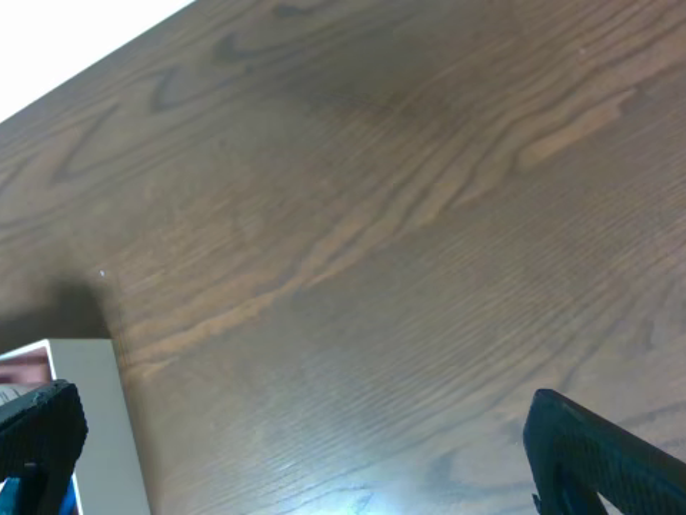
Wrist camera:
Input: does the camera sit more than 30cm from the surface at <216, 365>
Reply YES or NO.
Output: YES
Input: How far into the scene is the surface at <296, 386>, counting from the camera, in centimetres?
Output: 42.1
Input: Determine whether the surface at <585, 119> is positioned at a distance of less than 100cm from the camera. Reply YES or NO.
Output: YES
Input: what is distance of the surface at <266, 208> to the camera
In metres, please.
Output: 0.454
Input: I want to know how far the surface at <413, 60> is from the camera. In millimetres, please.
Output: 464
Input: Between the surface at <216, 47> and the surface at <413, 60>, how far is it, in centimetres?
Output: 21.1
